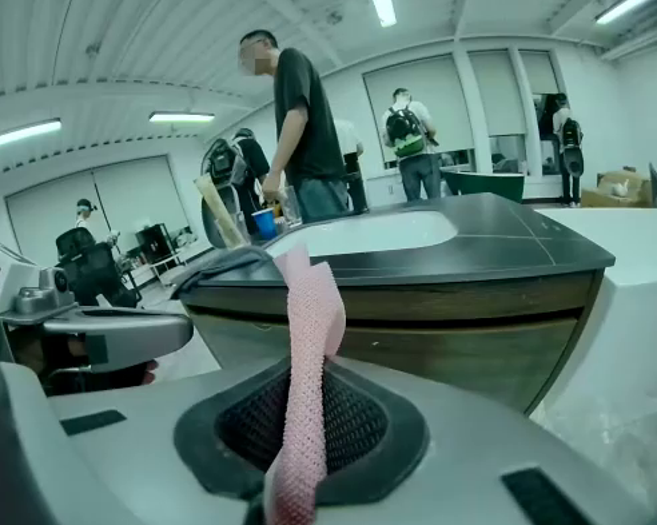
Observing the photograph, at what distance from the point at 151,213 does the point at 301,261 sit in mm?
4833

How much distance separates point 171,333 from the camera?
0.12 metres

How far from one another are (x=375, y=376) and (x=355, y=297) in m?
0.18

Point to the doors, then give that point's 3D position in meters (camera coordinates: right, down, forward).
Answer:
(438, 314), at (0.136, 0.064, 0.233)

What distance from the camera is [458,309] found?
0.726 ft

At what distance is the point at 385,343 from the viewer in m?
0.28

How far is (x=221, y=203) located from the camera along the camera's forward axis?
438 millimetres

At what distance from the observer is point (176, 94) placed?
1.89 metres

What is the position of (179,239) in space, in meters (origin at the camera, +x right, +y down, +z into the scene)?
(-3.314, -0.496, 3.798)

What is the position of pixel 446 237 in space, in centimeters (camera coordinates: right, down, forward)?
(19.1, -4.0, 30.5)

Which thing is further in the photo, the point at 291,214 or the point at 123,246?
the point at 123,246

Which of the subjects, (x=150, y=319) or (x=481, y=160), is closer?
(x=150, y=319)

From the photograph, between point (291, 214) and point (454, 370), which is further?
point (291, 214)

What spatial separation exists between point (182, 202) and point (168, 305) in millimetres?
2883

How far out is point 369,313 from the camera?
10.36 inches

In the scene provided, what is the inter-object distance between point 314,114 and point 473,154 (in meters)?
3.39

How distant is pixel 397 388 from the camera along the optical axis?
6.5 centimetres

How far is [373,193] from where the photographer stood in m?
3.05

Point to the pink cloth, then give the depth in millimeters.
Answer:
(309, 357), 90 millimeters
